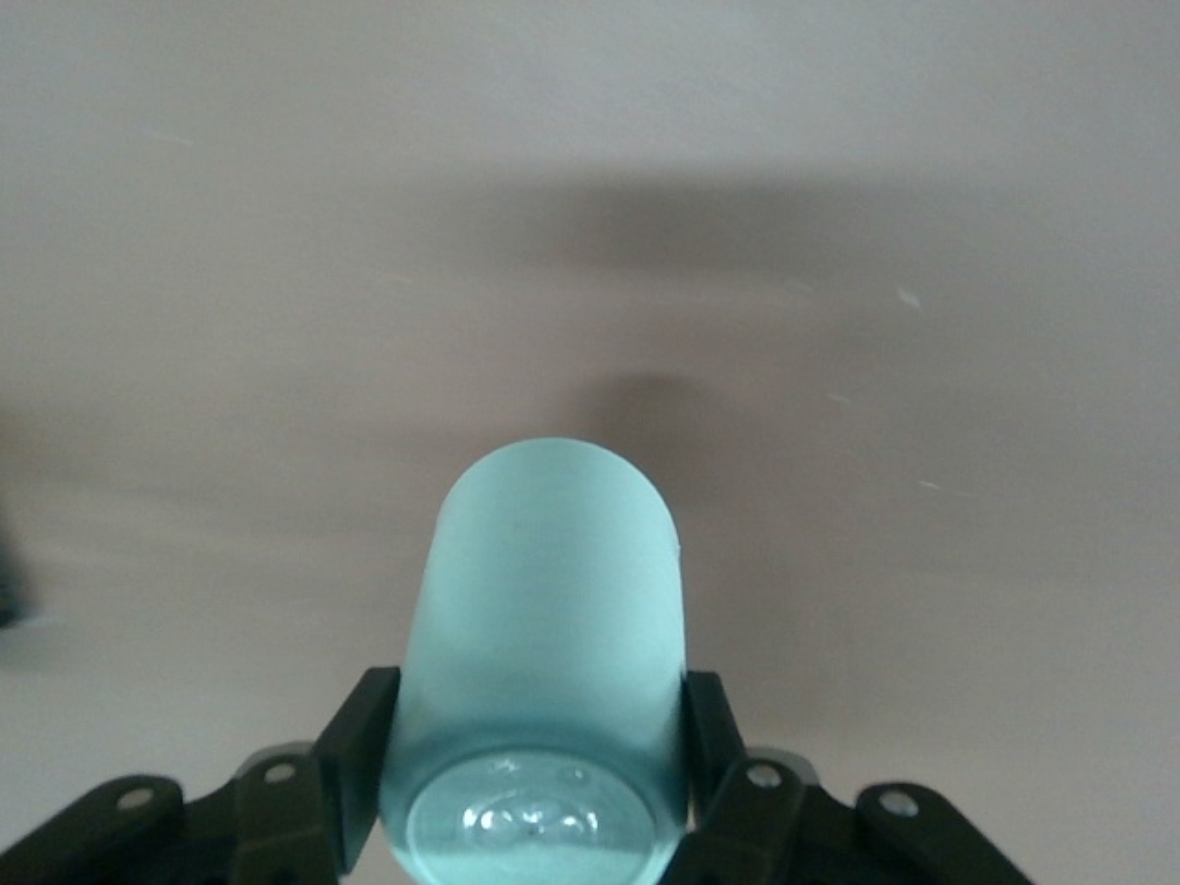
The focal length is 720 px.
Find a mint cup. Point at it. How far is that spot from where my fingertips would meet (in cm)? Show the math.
Where the fingertips would meet: pixel (547, 705), depth: about 16.4 cm
Mint cup: pixel (535, 760), depth: about 11.9 cm
Forward = object depth - fingertip depth = 11.9 - 16.4 = -4.5 cm
Right of the fingertips: about 0.1 cm
Down from the fingertips: about -0.7 cm
Straight-line distance = sqrt(forward^2 + right^2 + down^2) = sqrt((-4.5)^2 + 0.1^2 + (-0.7)^2) = 4.6 cm
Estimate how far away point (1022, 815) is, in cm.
36.2
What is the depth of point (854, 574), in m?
0.314
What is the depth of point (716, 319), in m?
0.274
